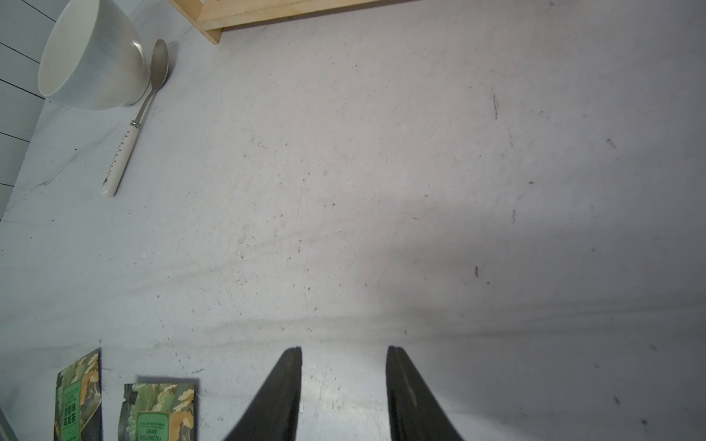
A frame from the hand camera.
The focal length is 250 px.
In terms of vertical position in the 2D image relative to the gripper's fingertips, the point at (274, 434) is further down.
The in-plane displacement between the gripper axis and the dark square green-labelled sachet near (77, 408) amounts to 9.9 in to the left and 6.4 in down.
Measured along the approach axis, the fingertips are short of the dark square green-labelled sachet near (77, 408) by 2.7 in.
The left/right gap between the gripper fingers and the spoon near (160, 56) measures 8.5 in to the left.
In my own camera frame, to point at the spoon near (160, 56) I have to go up.
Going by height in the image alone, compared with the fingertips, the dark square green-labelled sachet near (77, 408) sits lower.
